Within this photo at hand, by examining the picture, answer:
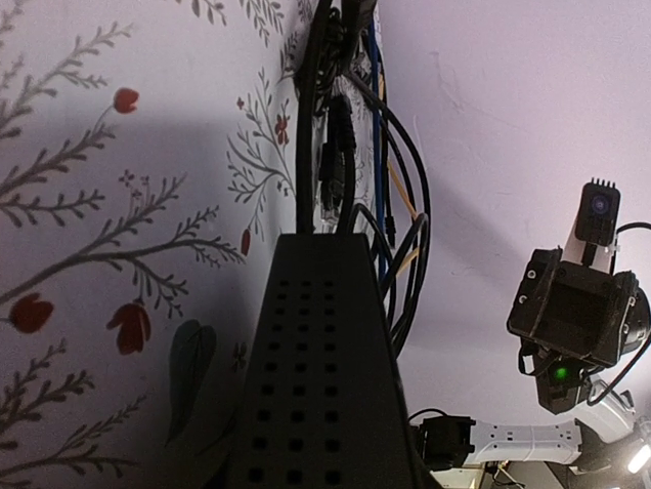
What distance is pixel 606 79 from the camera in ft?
1.26

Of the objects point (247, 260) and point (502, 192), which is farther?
point (502, 192)

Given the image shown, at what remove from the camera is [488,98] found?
0.46 m

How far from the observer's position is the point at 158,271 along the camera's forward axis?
7.3 cm

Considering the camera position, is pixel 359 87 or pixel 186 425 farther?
pixel 359 87

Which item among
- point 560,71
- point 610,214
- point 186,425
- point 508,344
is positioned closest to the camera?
point 186,425

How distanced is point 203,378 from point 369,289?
0.05 m

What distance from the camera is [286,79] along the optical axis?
0.439ft

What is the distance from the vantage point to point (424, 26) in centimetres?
44.4

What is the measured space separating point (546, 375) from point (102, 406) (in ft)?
1.26

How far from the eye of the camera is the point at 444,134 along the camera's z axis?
507 millimetres

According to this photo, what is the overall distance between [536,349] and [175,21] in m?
0.39

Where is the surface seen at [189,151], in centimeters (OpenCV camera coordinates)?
(-3.4, -2.3, 8.1)

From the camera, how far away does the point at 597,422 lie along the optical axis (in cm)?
32.9

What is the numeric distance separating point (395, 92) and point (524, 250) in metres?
0.34

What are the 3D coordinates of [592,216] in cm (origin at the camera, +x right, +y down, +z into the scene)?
(21.6, -2.1, 22.5)

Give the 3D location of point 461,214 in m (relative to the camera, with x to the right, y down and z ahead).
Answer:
(0.226, -0.049, 0.552)

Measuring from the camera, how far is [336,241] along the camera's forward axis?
97mm

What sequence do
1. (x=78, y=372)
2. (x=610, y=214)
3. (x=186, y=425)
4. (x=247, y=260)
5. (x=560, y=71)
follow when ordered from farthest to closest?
(x=560, y=71) > (x=610, y=214) > (x=247, y=260) > (x=186, y=425) > (x=78, y=372)

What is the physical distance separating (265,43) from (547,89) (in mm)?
508

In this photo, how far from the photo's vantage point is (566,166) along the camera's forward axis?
0.47 m

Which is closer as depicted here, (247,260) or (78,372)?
(78,372)

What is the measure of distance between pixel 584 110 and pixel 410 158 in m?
0.31
